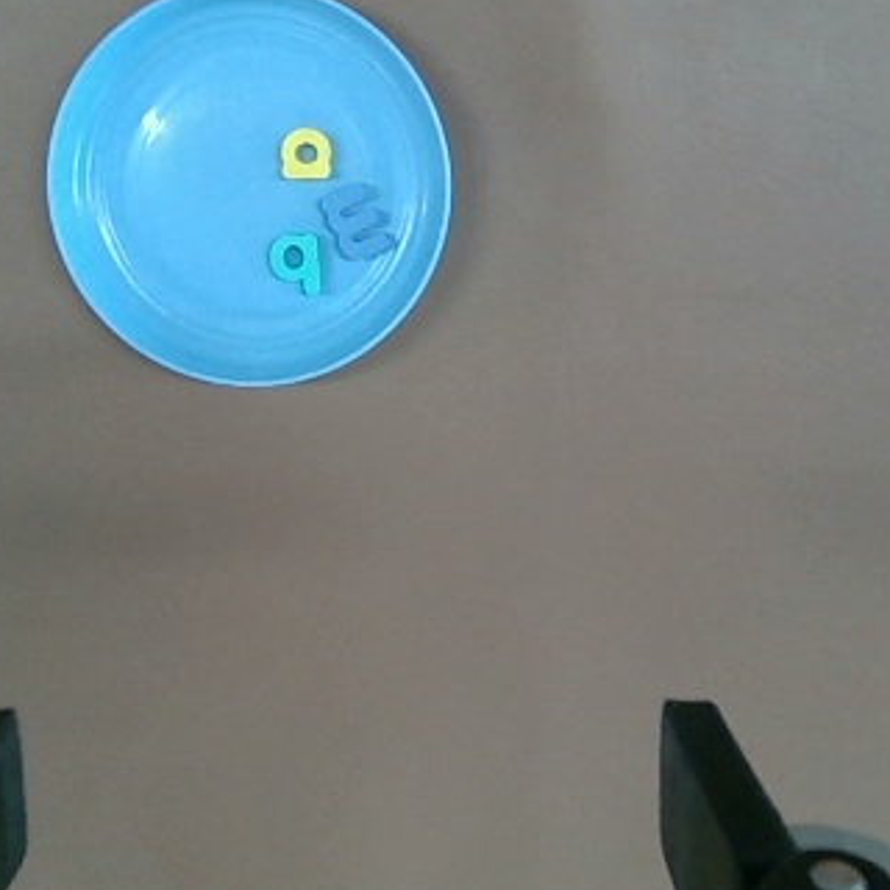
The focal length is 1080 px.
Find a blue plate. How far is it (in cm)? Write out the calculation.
Location: (243, 262)
Opposite edges: (48, 183), (449, 183)
Apparent size = 449 - 48 = 401 px
True size ~ 19.6 cm
Depth = focal length * true size / apparent size = 1080 * 19.6 / 401 = 52.8 cm
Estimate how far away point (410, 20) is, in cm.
53.8
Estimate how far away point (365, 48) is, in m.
0.526
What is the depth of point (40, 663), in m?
0.588
